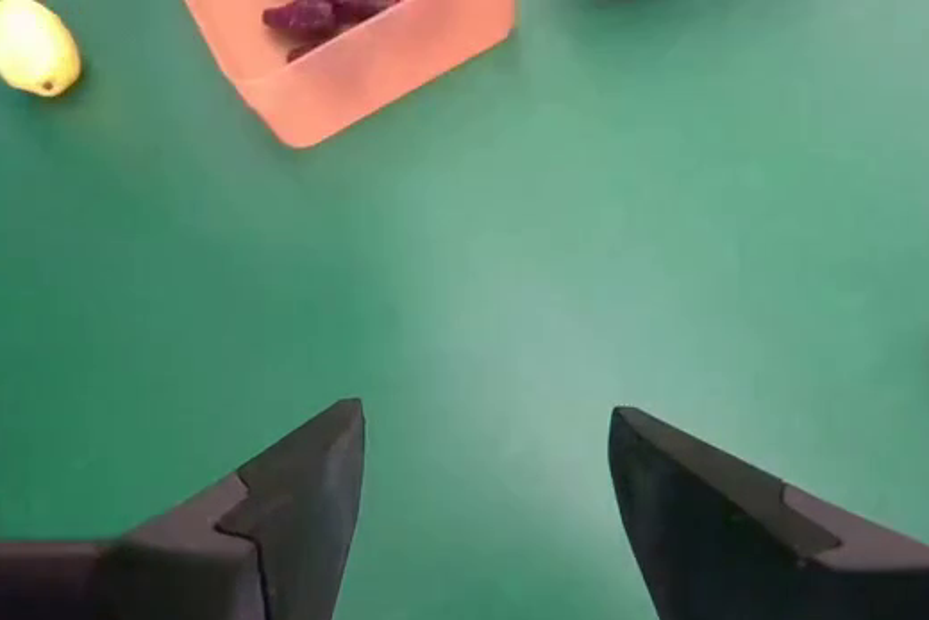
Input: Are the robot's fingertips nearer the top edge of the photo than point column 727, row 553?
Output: Yes.
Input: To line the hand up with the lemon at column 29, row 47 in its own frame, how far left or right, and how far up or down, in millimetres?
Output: Move the gripper 280 millimetres to the left and 94 millimetres up.
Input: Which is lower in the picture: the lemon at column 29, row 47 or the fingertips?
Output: The fingertips are lower in the picture.
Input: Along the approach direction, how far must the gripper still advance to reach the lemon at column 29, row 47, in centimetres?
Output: Still 32.1 centimetres.
